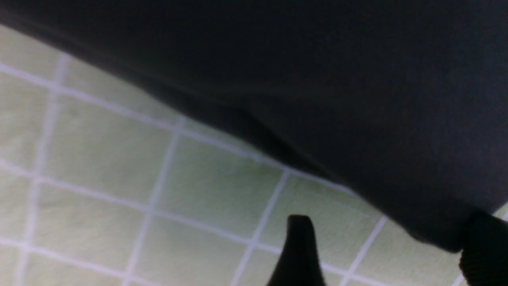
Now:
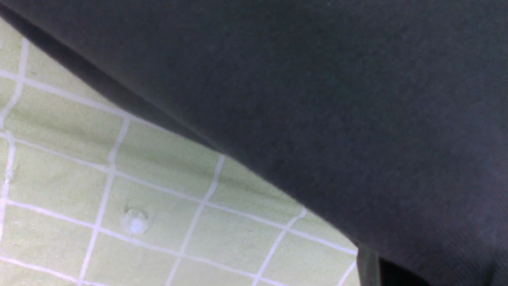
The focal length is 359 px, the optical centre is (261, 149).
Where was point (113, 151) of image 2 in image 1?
out of view
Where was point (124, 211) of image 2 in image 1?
out of view
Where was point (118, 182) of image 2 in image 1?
out of view
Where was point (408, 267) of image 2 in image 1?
on the gripper
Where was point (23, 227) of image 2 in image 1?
out of view
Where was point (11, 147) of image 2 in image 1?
out of view
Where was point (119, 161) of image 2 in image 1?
out of view
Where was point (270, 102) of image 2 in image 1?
out of view
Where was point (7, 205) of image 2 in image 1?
out of view
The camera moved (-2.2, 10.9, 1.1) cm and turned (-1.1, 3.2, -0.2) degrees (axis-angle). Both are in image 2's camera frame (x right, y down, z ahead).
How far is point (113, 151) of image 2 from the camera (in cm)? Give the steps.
Same point in image 1: out of view, so can't triangulate
Depth ≈ 17.9 cm
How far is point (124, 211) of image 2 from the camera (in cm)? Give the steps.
Same point in image 1: out of view, so can't triangulate
Depth ≈ 19.2 cm
